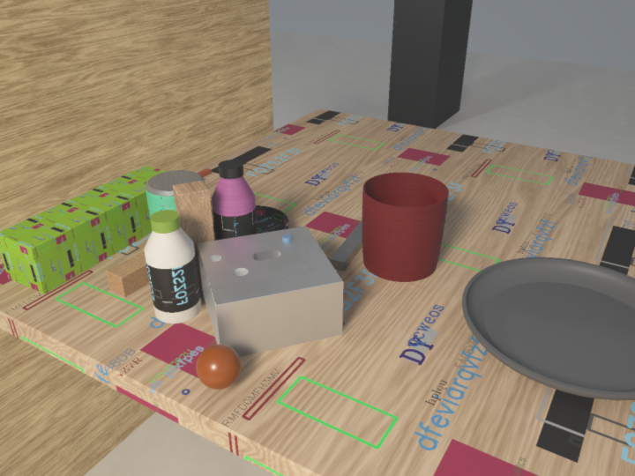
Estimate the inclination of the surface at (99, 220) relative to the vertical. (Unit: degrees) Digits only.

1

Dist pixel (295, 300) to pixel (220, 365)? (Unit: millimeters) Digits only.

102

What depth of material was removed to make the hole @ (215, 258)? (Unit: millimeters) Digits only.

5

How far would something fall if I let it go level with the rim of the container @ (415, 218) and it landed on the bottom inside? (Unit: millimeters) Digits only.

100

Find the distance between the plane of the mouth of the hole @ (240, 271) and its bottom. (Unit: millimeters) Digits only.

4

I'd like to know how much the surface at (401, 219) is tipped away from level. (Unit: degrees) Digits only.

90

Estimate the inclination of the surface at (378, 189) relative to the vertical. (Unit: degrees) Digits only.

0

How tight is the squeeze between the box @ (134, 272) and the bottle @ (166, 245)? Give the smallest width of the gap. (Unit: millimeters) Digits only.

43

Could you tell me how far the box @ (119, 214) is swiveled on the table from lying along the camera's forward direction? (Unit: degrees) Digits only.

30

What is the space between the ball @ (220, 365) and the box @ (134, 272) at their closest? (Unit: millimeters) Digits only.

179

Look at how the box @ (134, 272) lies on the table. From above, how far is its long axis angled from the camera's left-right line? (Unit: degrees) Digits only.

55

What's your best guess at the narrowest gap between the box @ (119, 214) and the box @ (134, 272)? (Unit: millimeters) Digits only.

61

